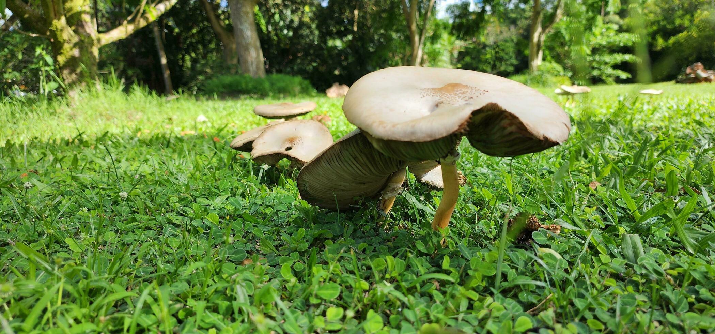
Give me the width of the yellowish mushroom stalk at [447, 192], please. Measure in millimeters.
14mm
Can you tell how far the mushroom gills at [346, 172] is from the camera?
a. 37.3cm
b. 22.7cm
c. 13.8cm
a
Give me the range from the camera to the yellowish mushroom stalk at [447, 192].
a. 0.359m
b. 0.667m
a
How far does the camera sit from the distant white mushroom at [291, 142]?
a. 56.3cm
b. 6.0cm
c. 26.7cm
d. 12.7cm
a
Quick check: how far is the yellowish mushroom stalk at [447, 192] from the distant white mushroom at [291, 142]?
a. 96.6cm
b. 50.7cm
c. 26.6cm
c
